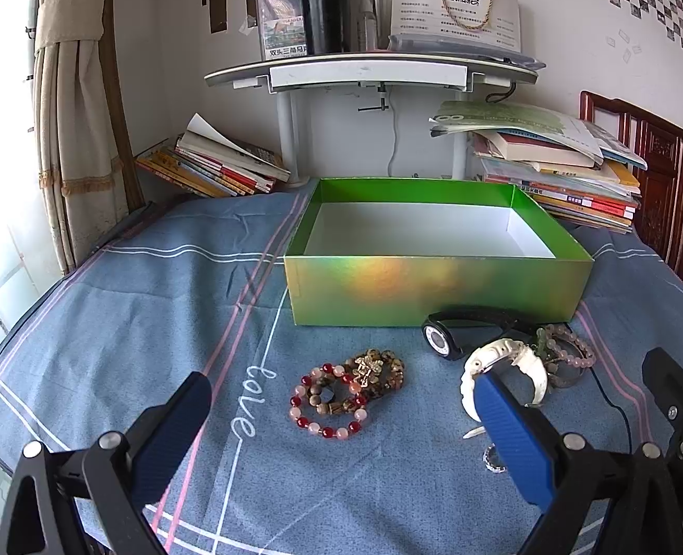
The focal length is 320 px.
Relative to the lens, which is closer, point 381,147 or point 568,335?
point 568,335

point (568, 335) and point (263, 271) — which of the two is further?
point (263, 271)

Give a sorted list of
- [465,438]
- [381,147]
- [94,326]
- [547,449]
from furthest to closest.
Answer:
[381,147], [94,326], [465,438], [547,449]

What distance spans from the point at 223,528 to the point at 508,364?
0.225m

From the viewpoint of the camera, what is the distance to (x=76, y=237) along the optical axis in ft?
1.308

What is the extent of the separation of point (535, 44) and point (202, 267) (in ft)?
2.541

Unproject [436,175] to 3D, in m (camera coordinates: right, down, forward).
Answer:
(0.211, -0.228, 0.670)

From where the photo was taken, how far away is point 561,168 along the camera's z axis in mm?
380

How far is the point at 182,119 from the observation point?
0.629 metres

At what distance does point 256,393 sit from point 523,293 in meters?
0.232

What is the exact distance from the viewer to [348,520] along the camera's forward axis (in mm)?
145

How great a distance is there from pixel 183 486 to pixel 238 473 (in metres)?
0.040

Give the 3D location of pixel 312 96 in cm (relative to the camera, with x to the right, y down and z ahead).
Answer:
(-6.1, -38.0, 59.7)

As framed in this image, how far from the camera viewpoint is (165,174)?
21.54 inches

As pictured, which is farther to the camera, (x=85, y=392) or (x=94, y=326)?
(x=94, y=326)

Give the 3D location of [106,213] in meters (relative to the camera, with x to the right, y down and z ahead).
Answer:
(-0.422, -0.118, 0.458)

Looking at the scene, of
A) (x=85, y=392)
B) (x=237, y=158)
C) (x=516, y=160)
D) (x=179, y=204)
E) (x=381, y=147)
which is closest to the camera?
(x=85, y=392)

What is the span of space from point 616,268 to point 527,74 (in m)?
0.285

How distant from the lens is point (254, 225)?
47.2 centimetres

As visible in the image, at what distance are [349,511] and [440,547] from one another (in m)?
0.058

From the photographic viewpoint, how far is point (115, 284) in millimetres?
364

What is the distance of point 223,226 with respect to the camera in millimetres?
478

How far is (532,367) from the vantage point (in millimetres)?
201
